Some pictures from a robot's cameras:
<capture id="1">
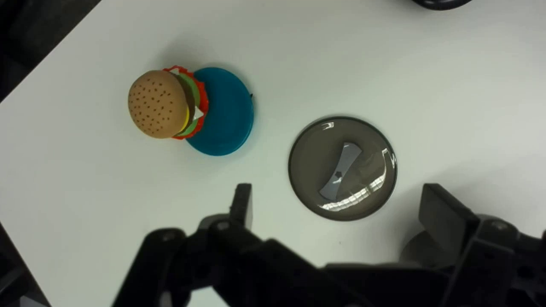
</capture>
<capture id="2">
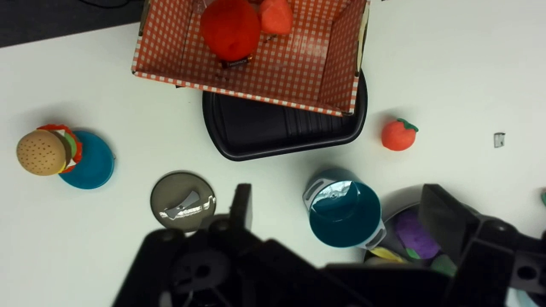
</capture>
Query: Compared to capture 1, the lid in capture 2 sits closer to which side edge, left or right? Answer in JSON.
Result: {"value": "left"}
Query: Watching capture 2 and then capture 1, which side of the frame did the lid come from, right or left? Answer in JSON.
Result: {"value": "left"}
